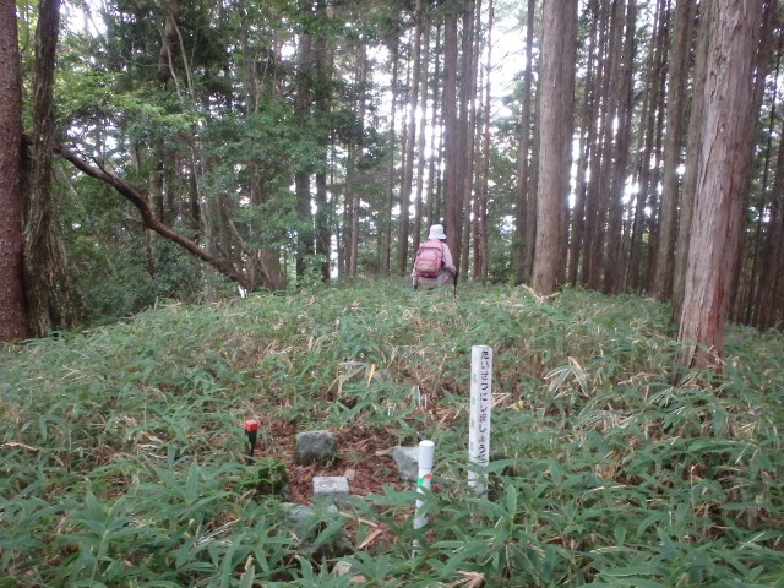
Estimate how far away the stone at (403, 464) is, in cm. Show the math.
Opposite edges: (405, 446), (405, 481)
Real size across the line of sight ≈ 17.0 cm
Size in the image = 481 - 446 = 35 px
Focal length ≈ 630 px
Depth = focal length · real size / size in the image = 630 · 17.0 / 35 = 306.0 cm
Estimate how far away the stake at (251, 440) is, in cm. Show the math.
Opposite edges: (252, 418), (249, 457)
Real size across the line of sight ≈ 19.4 cm
Size in the image = √((252 - 249)² + (457 - 418)²) = 39 px
Depth = focal length · real size / size in the image = 630 · 19.4 / 39 = 313.4 cm
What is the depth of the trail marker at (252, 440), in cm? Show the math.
Opposite edges: (251, 418), (251, 457)
Real size across the line of sight ≈ 19.1 cm
Size in the image = 457 - 418 = 39 px
Depth = focal length · real size / size in the image = 630 · 19.1 / 39 = 308.5 cm
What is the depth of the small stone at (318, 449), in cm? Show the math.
Opposite edges: (294, 447), (337, 447)
Real size across the line of sight ≈ 21.8 cm
Size in the image = 337 - 294 = 43 px
Depth = focal length · real size / size in the image = 630 · 21.8 / 43 = 319.4 cm
